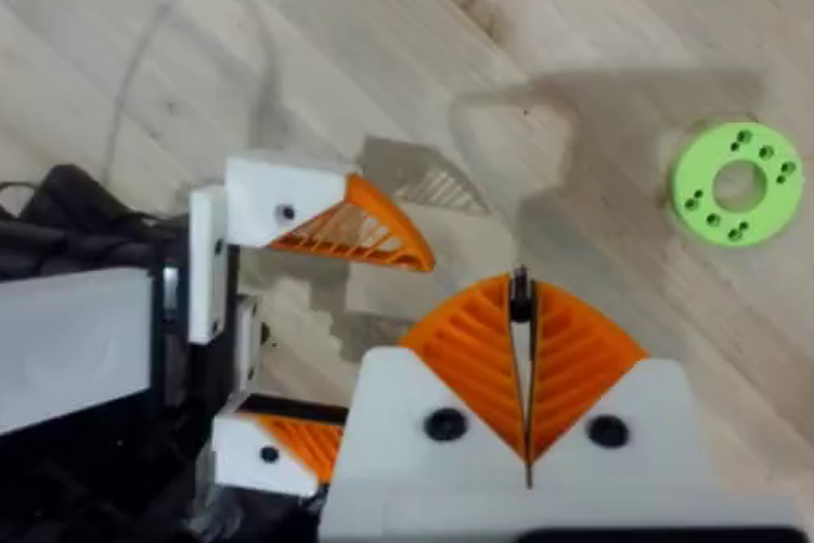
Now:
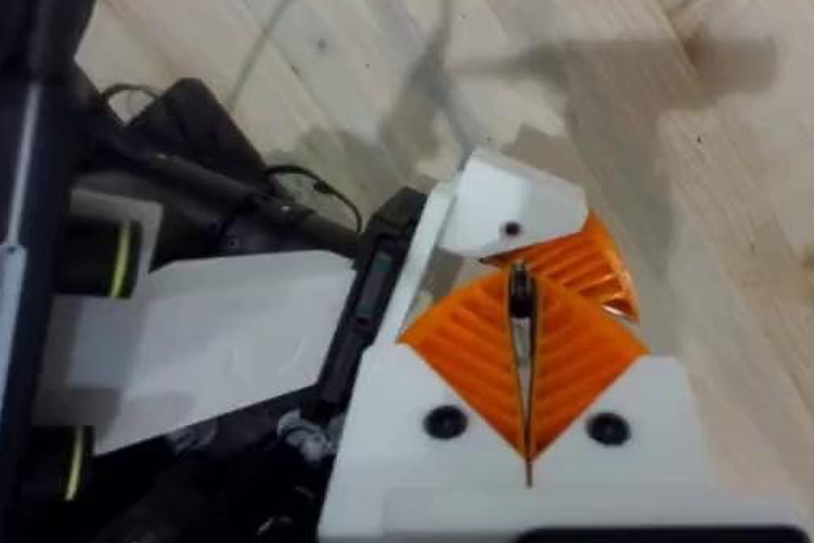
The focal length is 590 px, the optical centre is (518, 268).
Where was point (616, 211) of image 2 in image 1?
[472, 195]
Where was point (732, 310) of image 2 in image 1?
[605, 262]
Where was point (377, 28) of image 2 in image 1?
[215, 81]
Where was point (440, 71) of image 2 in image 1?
[279, 106]
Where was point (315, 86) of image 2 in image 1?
[174, 146]
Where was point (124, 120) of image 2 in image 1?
[16, 214]
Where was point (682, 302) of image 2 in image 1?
[557, 265]
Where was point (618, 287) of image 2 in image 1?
[401, 245]
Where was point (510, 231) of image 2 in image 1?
[287, 214]
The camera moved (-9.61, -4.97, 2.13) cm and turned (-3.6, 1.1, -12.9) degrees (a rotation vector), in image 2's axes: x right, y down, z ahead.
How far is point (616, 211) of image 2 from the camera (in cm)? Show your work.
Match in image 1: (472, 195)
Lens distortion: small
With the camera's turn undone = (472, 195) rotated by (3.6, -1.1, 12.9) degrees = (482, 147)
Shift in x = 482 - 616 = -134 px
Pixels from centre = 482 - 518 = -36 px
Depth = (focal length * move right - pixels from centre * move ahead) / shift = (590 * (-9.61) - (-36) * 2.13) / (-134) = (-5669.9 - (-76.68)) / (-134) = -5593.22 / (-134) = 41.7 cm
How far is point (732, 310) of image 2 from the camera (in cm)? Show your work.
Match in image 1: (605, 262)
Lens distortion: small
With the camera's turn undone = (605, 262) rotated by (3.6, -1.1, 12.9) degrees = (597, 244)
Shift in x = 597 - 732 = -135 px
Pixels from centre = 597 - 518 = 79 px
Depth = (focal length * move right - pixels from centre * move ahead) / shift = (590 * (-9.61) - 79 * 2.13) / (-135) = (-5669.9 - 168.27) / (-135) = -5838.17 / (-135) = 43.2 cm
